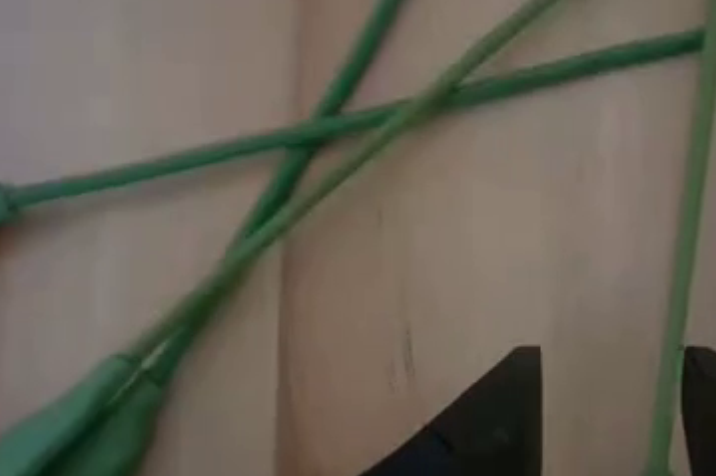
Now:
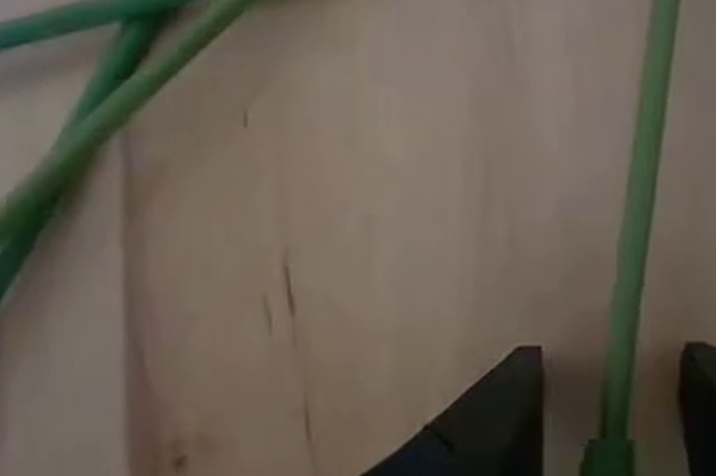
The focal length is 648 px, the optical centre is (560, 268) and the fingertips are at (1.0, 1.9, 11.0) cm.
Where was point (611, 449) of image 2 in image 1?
out of view
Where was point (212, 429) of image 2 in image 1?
[341, 461]
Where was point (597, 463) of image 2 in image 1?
out of view
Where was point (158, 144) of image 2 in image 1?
[311, 240]
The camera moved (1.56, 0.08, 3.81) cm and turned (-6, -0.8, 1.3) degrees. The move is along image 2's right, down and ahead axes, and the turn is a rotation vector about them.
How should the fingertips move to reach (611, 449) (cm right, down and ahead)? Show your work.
In image 1: out of view, so can't triangulate
Depth ≈ 10.0 cm
Right of the camera = (x - centre x) × depth / focal length = (611 - 560) × 10.0 / 648 = 0.8 cm
Down from the camera = (y - centre y) × depth / focal length = (449 - 268) × 10.0 / 648 = 2.8 cm
Offset = (right, down, depth) - fingertips = (0.8, 2.8, 10.0) - (1.0, 1.9, 11.0) = (-0.2, 0.9, -1.0) cm
Between the fingers? yes
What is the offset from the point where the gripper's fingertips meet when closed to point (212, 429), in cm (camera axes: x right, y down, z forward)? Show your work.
In image 1: (341, 461)
Lens distortion: small
Corrected for the turn = (341, 461) rotated by (6, 0.8, -1.3) degrees = (360, 393)
Disparity in x = 360 - 212 = 148 px
Pixels from centre = 360 - 560 = -200 px
Depth = (focal length × move right - pixels from centre × move ahead) / disparity = (648 × 1.56 - (-200) × 3.81) / 148 = (1010.88 - (-762)) / 148 = 1772.88 / 148 = 12.0 cm
Right of the camera = (x - centre x) × depth / focal length = (212 - 560) × 12.0 / 648 = -6.4 cm
Down from the camera = (y - centre y) × depth / focal length = (429 - 268) × 12.0 / 648 = 3.0 cm
Offset = (right, down, depth) - fingertips = (-6.4, 3.0, 12.0) - (1.0, 1.9, 11.0) = (-7.4, 1.1, 1.0) cm
Between the fingers? no
